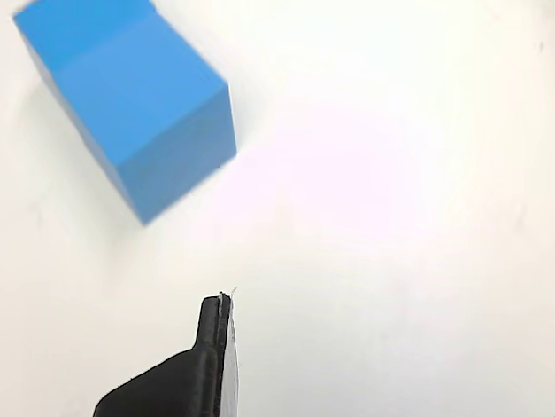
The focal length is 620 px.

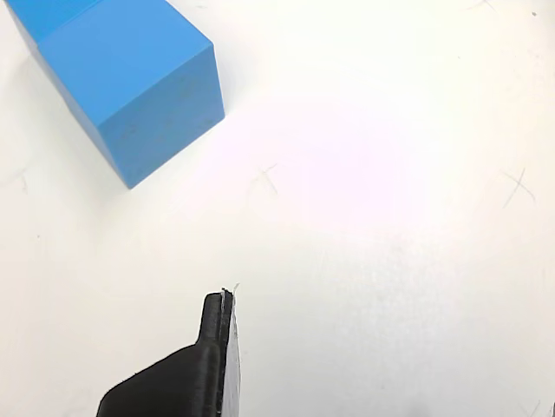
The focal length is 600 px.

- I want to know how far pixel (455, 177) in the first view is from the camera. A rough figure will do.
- 261 mm
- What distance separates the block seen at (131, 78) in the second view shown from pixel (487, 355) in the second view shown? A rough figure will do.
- 167 mm
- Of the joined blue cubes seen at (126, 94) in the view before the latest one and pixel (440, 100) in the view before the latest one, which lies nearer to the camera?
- the joined blue cubes seen at (126, 94) in the view before the latest one
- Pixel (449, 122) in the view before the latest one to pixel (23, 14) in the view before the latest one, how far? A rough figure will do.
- 204 mm
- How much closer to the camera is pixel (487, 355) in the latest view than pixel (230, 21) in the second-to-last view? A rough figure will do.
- 82 mm
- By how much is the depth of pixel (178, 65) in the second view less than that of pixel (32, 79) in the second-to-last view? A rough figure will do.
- 87 mm
